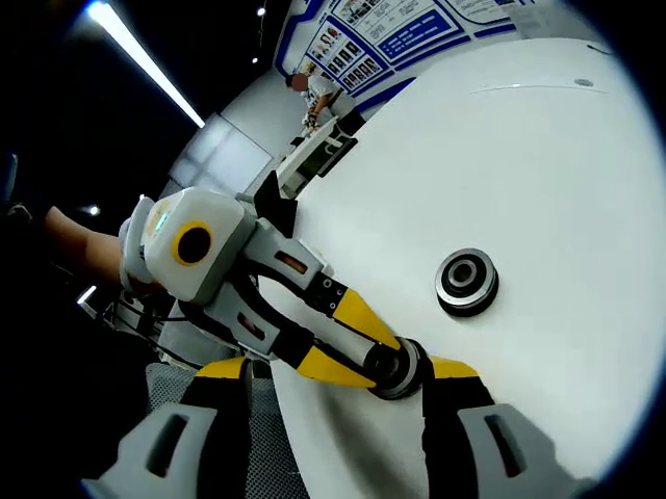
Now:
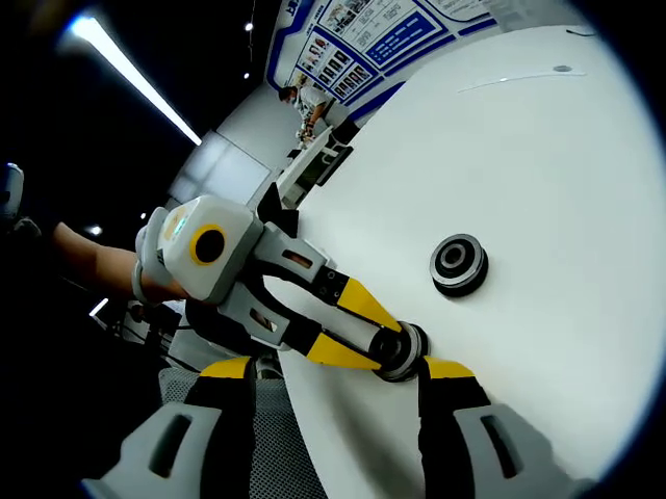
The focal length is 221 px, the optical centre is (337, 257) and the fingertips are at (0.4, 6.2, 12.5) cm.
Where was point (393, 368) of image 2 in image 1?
[389, 386]
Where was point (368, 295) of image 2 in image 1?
[366, 308]
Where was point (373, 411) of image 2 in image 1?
[364, 426]
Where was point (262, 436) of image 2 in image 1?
[253, 437]
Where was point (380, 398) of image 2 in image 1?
[372, 415]
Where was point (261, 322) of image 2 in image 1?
[250, 329]
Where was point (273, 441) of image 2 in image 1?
[259, 443]
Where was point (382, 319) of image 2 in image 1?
[379, 335]
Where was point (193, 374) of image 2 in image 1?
[181, 369]
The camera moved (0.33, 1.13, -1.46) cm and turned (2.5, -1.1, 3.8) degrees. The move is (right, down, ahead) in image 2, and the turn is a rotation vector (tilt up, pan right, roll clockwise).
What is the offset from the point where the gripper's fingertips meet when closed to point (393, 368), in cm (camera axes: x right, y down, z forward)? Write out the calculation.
In image 1: (389, 386)
Lens distortion: too large to triangulate
Depth ≈ 12.4 cm
Right of the camera ≈ 3.5 cm
Down from the camera ≈ 7.0 cm
From the fingertips = (right, down, depth) - fingertips = (3.5, 7.0, 12.4) - (0.4, 6.2, 12.5) = (3.1, 0.8, -0.1) cm
Between the fingers? maybe
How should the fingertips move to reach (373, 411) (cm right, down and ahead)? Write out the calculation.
In image 1: (364, 426)
Lens distortion: too large to triangulate
Depth ≈ 13.2 cm
Right of the camera ≈ 2.6 cm
Down from the camera ≈ 11.3 cm
From the fingertips = (right, down, depth) - fingertips = (2.6, 11.3, 13.2) - (0.4, 6.2, 12.5) = (2.2, 5.1, 0.7) cm
Between the fingers? no
